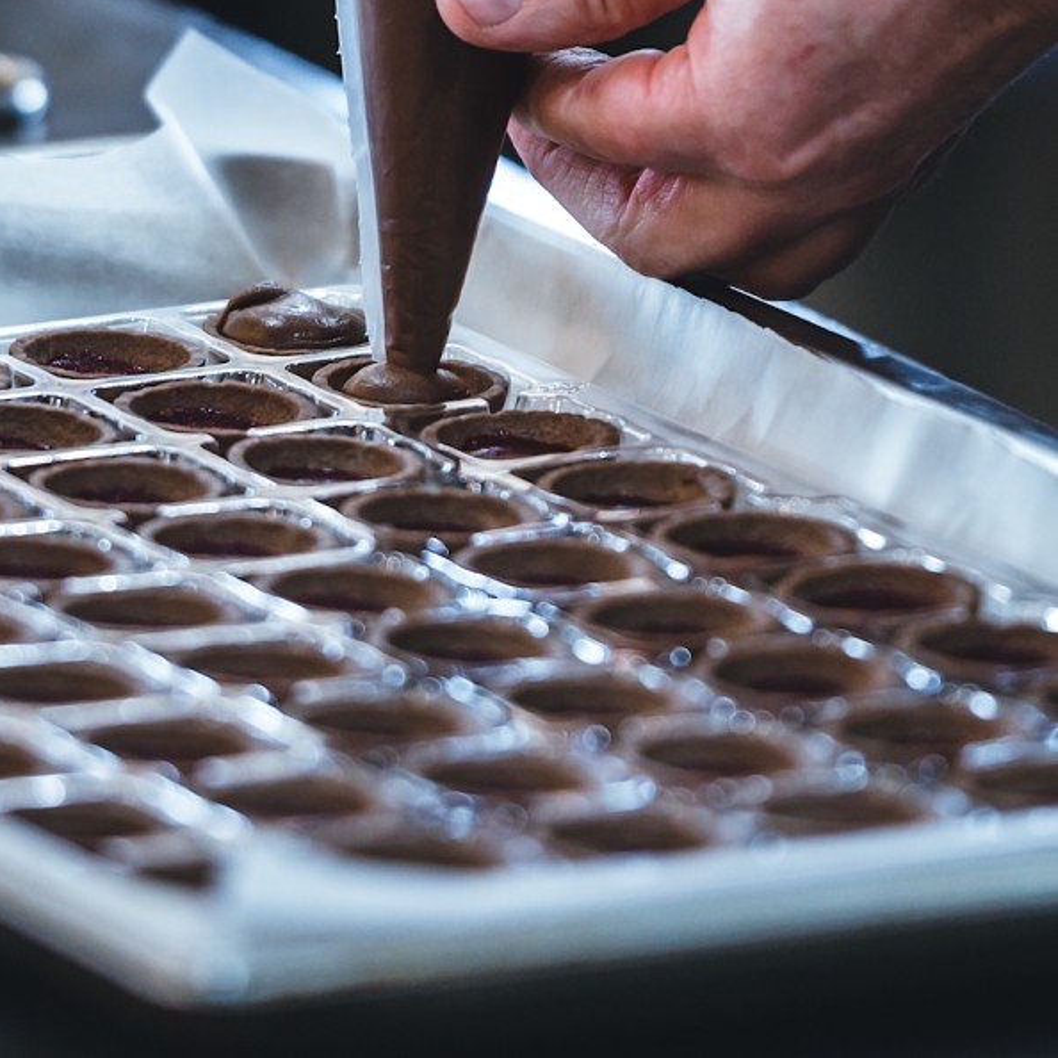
For this image, determine the depth of the brown chocolate seen at x=285, y=321. I need it in cm.
84 centimeters
I'm curious how long the brown chocolate seen at x=285, y=321 is. I need it in cm.
3 centimeters
